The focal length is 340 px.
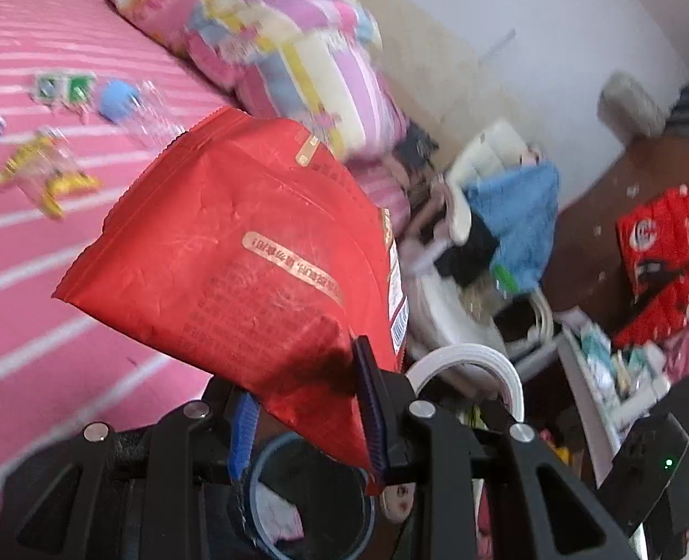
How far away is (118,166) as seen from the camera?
0.353 m

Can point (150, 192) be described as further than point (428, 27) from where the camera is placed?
No

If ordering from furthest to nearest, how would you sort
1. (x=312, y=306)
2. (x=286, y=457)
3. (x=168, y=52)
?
(x=168, y=52) → (x=286, y=457) → (x=312, y=306)

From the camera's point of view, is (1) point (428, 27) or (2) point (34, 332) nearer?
(2) point (34, 332)

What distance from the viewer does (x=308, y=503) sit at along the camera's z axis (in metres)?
0.617

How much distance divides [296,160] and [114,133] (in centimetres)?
43.3

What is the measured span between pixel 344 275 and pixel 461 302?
1057 mm

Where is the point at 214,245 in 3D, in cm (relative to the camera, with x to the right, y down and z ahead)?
(-3.7, -1.0, 9.0)

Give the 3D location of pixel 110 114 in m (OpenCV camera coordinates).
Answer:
(-0.343, -0.245, 0.368)

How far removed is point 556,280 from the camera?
122.5cm

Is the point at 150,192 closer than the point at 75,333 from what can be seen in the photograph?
Yes

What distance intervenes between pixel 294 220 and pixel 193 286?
41 mm

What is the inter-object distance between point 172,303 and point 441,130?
189.7 centimetres

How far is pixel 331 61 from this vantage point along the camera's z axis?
0.657 m

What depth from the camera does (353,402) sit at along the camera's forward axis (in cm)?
11.1

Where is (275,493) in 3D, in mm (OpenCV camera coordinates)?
(-133, 457, 604)

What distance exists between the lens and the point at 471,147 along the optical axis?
3.940 ft

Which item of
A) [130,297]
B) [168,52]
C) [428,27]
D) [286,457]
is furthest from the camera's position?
[428,27]

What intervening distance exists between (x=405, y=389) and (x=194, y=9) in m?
0.953

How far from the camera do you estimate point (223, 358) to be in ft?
0.285

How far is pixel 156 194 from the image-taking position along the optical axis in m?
0.088

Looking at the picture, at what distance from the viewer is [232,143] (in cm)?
10.7

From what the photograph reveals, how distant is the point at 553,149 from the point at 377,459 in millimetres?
2003
